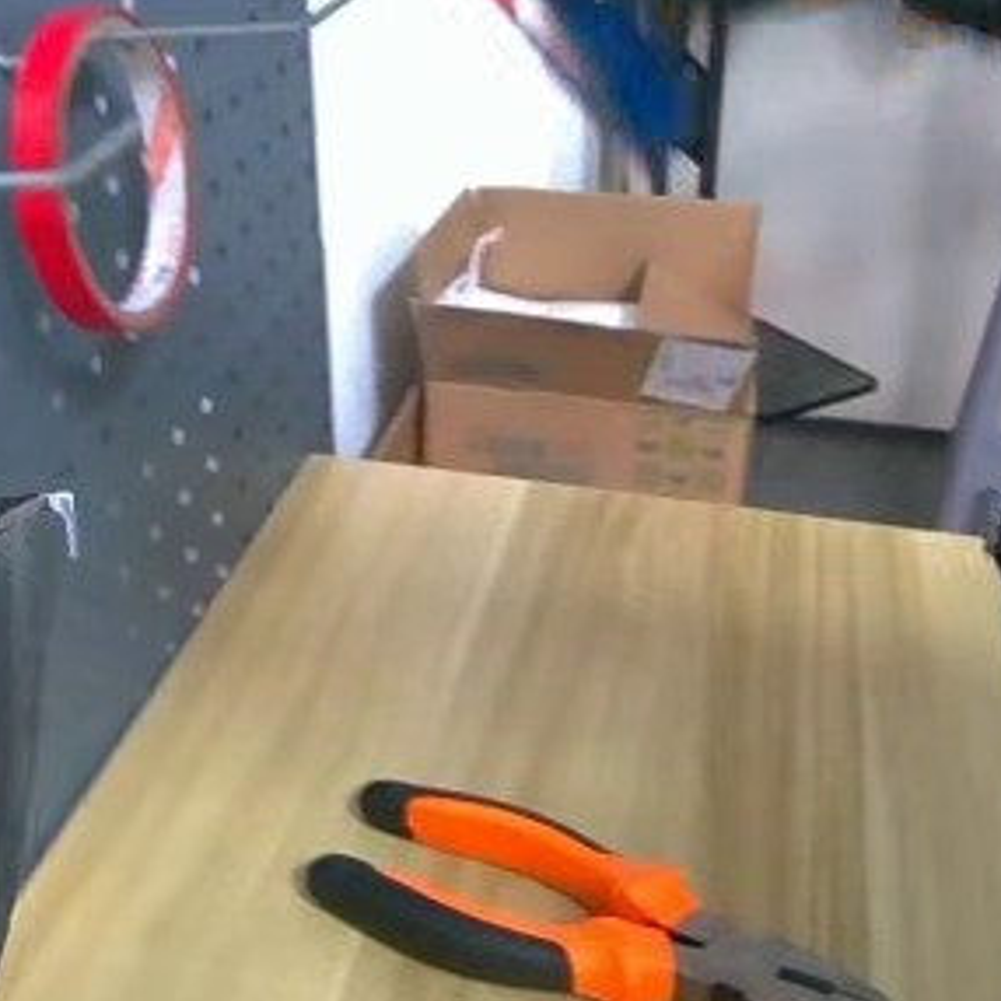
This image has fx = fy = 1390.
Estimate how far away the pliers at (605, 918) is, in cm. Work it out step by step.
Actual span ≈ 3.8 cm
Opposite edges: (581, 991), (625, 859)
Apparent span = sqrt((625 - 581)^2 + (991 - 859)^2) = 139 px
Depth = focal length * actual span / apparent span = 1390 * 3.8 / 139 = 38.0 cm
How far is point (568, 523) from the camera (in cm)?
57.2
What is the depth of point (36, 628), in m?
0.099
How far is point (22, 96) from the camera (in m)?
0.340
